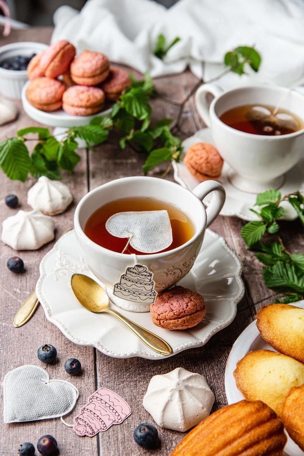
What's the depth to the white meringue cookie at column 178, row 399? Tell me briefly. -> Roughly 49.1 cm from the viewpoint.
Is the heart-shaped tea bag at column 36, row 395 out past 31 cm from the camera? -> yep
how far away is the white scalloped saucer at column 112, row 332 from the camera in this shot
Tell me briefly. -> Close to 52.5 cm.
